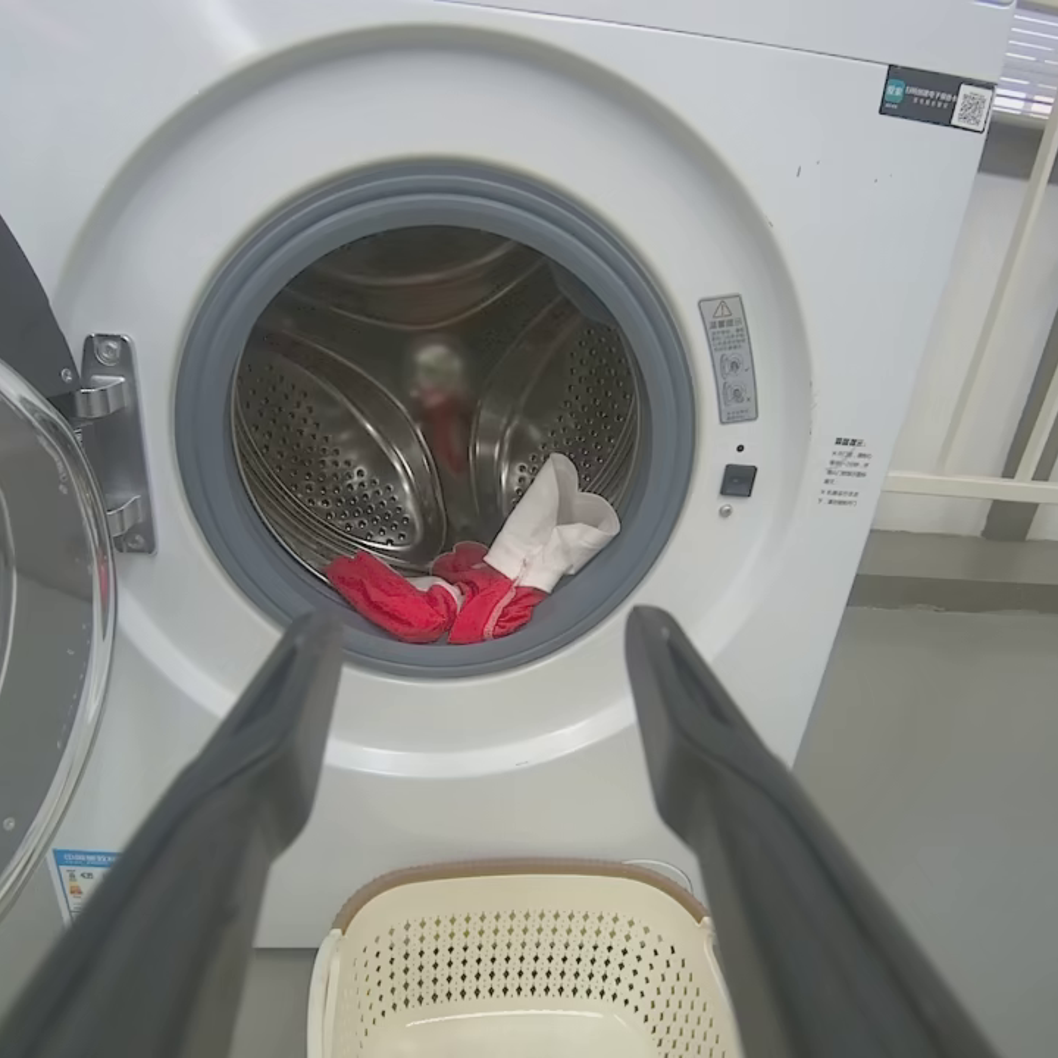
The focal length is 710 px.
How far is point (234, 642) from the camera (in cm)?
51.5
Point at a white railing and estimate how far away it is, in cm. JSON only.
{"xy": [927, 475], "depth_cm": 152.0}
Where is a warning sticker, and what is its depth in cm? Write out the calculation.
Position in the image: (725, 321)
Edges: (720, 297), (742, 420)
Size in the image = √((742 − 720)² + (420 − 297)²) = 125 px
Actual size ≈ 8.0 cm
Distance from the camera = focal length × actual size ÷ size in the image = 710 × 8.0 ÷ 125 = 45.4 cm
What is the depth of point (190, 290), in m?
0.42
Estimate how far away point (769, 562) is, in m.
0.50
